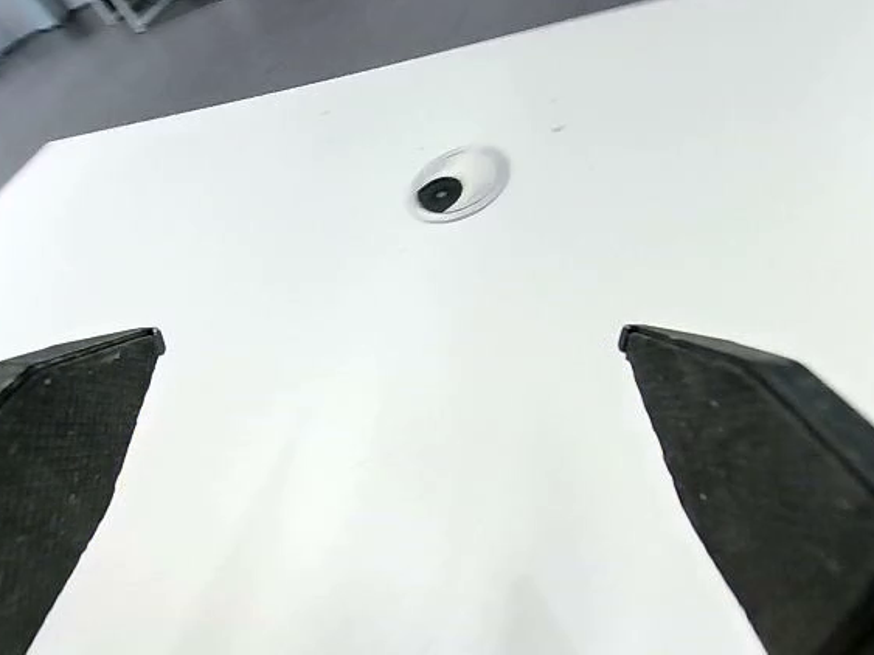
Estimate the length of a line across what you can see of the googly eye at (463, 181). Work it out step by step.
Physical size ~ 7.1 cm
Opposite edges: (409, 208), (507, 160)
Apparent size = sqrt((507 - 409)**2 + (208 - 160)**2) = 109 px
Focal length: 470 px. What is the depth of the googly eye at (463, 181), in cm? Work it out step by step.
Distance from the camera = focal length * physical size / apparent size = 470 * 7.1 / 109 = 30.6 cm
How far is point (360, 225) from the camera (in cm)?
34.9
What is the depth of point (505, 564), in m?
0.174
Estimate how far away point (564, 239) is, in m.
0.245
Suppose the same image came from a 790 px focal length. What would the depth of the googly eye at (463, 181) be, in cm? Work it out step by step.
Distance from the camera = focal length * physical size / apparent size = 790 * 7.1 / 109 = 51.5 cm
